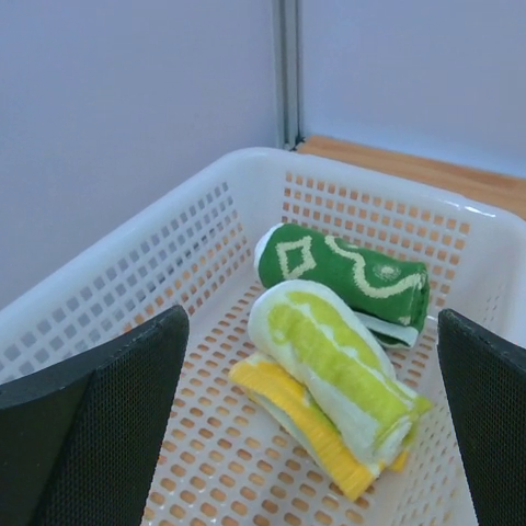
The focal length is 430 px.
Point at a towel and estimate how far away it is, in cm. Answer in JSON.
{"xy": [384, 287], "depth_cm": 31.2}
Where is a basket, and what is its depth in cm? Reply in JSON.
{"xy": [230, 468], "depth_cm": 27.3}
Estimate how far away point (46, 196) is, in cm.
32.6
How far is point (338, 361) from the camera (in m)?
0.261
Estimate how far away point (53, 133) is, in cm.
31.7
